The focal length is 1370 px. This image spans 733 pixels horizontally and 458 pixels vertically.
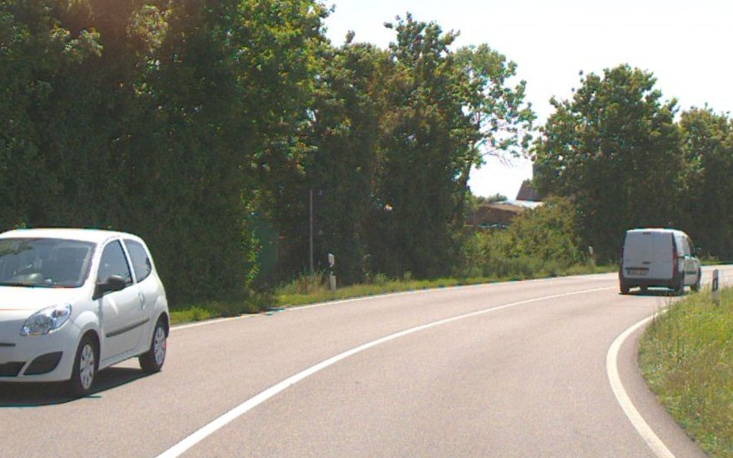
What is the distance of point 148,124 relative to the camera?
87.4 ft

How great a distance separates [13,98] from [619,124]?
43.0 metres

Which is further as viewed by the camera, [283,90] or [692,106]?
[692,106]

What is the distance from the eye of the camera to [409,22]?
45781mm

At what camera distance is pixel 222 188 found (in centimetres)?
3004

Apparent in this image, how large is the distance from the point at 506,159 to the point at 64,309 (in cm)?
3911

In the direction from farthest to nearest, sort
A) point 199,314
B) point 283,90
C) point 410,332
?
point 283,90, point 199,314, point 410,332

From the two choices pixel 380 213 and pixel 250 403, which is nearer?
pixel 250 403

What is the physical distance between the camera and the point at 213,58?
1048 inches

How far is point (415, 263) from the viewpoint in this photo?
44.3 m

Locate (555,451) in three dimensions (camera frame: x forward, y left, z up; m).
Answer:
(10.17, -1.39, -1.57)

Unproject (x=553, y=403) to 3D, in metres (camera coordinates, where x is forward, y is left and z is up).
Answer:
(13.20, -1.79, -1.59)

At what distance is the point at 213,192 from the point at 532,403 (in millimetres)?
17411

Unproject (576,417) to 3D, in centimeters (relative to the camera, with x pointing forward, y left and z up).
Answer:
(1222, -186, -160)

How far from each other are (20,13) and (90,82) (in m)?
1.73

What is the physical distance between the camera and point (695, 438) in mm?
10878

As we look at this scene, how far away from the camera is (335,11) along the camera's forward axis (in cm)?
3082

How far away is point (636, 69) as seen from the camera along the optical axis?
63.4 metres

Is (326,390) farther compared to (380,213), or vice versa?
(380,213)

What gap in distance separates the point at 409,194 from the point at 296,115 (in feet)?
27.1

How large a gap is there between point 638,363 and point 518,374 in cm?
235

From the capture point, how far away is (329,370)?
51.2 feet

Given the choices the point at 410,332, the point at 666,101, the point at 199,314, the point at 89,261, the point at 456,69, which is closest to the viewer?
the point at 89,261
